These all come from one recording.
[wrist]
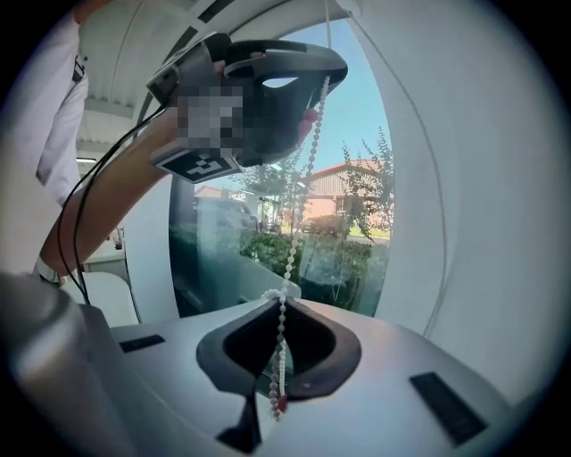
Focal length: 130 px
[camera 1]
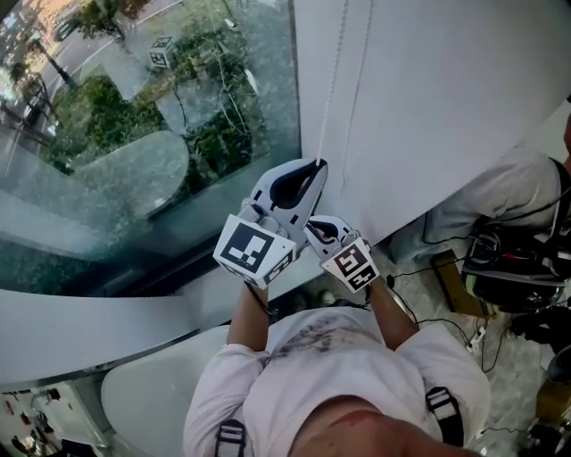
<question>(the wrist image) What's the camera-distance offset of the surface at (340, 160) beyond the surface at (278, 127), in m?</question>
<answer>0.355 m</answer>
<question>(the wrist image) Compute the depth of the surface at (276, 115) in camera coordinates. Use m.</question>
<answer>0.091 m</answer>
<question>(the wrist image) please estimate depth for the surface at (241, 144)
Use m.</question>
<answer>0.093 m</answer>
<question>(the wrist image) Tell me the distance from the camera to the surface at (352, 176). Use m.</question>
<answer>0.440 m</answer>
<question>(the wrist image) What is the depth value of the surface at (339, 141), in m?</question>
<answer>0.443 m</answer>
